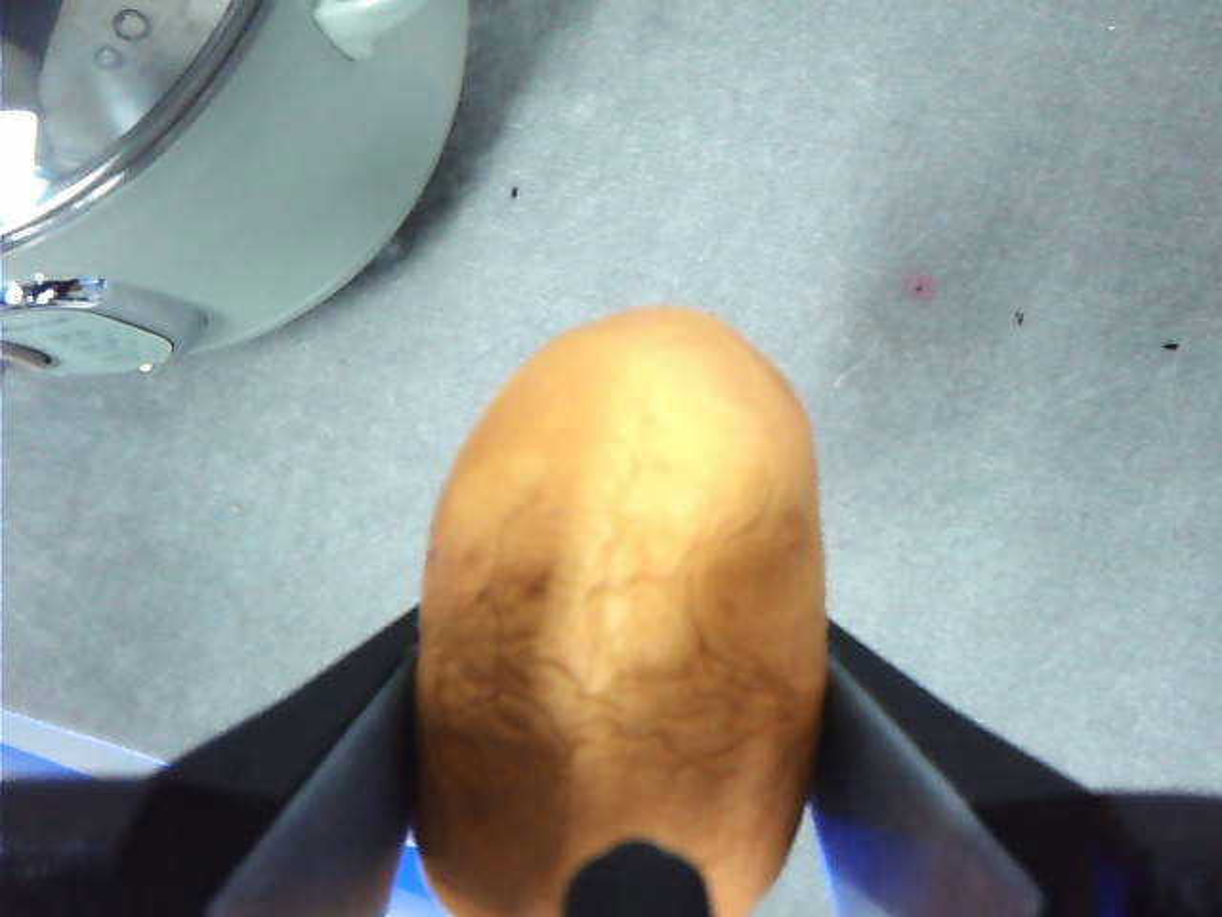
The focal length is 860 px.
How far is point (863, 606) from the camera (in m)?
0.325
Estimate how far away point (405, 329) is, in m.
0.349
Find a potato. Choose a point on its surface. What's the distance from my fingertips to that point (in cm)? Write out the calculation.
Where the fingertips would meet: pixel (633, 662), depth: about 12.3 cm
Potato: pixel (621, 612), depth: about 8.6 cm
Ahead = object depth - fingertip depth = 8.6 - 12.3 = -3.7 cm
Right of the fingertips: about -0.1 cm
Down from the fingertips: about -1.4 cm
Straight-line distance = sqrt(ahead^2 + right^2 + down^2) = sqrt((-3.7)^2 + (-0.1)^2 + (-1.4)^2) = 4.0 cm
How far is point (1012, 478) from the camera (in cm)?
32.1
